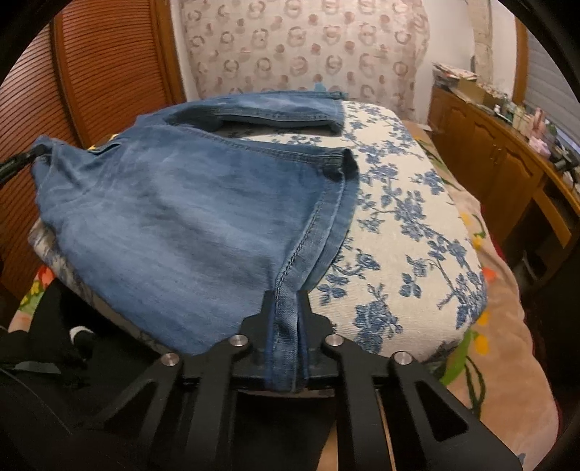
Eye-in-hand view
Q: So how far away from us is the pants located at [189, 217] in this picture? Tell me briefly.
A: The pants located at [189, 217] sit 171 mm from the camera.
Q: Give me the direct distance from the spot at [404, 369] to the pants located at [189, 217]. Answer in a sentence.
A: The direct distance between the spot at [404, 369] and the pants located at [189, 217] works out to 174 mm.
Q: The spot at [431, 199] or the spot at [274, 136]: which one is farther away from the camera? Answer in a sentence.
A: Of the spot at [431, 199] and the spot at [274, 136], the camera is farther from the spot at [274, 136].
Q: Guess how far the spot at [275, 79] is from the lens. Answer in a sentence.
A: The picture puts the spot at [275, 79] at a depth of 1713 mm.
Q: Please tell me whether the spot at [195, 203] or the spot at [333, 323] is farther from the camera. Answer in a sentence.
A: Checking the spot at [195, 203] against the spot at [333, 323], the farther from the camera turns out to be the spot at [195, 203].
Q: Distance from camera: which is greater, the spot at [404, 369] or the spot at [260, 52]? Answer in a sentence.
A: In terms of distance to the camera, between the spot at [404, 369] and the spot at [260, 52] the larger belongs to the spot at [260, 52].
